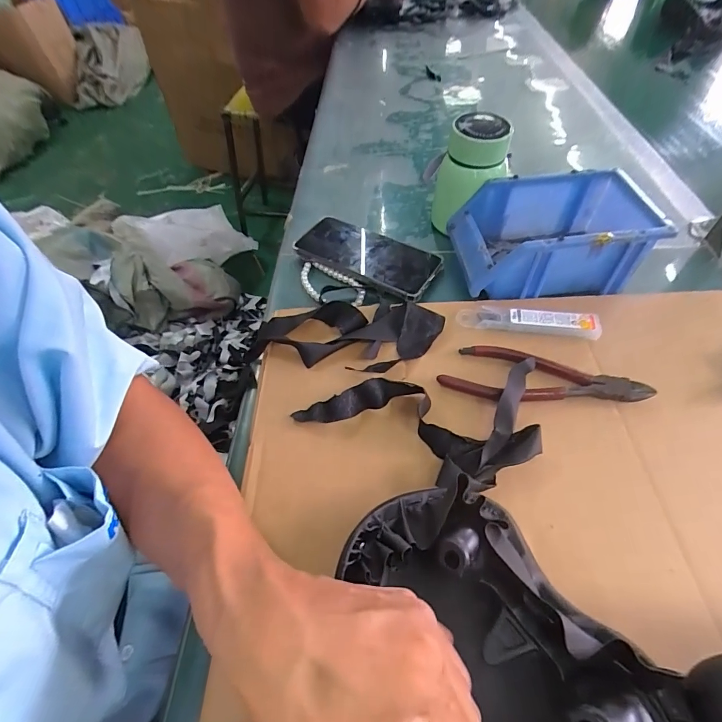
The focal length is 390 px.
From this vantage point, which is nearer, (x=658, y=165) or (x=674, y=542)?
(x=674, y=542)

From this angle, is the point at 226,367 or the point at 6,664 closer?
the point at 6,664

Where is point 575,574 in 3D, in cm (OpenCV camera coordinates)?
(13.8, 13.8, 25.1)

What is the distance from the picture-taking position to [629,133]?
72.1 centimetres

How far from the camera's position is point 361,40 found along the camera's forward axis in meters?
1.220

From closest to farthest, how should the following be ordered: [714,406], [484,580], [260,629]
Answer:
[260,629]
[484,580]
[714,406]

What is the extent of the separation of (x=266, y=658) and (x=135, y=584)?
0.279 m

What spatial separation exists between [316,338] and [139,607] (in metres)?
0.281

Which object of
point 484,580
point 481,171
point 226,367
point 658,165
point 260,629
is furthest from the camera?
point 226,367

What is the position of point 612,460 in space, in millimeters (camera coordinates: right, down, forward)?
(190, 75, 293)

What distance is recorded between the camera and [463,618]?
20.6cm

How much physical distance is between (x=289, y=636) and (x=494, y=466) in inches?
7.43

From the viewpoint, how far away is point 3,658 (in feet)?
0.494

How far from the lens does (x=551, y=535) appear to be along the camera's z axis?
0.864 feet

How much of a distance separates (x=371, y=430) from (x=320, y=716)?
19.1cm

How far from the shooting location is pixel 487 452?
28.9 centimetres

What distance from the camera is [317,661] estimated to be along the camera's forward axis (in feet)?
0.452

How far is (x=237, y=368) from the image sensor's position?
117.6 cm

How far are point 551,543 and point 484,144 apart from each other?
0.375 metres

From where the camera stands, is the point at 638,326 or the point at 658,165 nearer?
the point at 638,326

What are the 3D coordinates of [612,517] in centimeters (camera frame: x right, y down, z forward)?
(17.5, 10.9, 27.1)

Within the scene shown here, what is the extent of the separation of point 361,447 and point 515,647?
0.498 feet

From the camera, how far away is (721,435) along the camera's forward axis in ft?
0.991
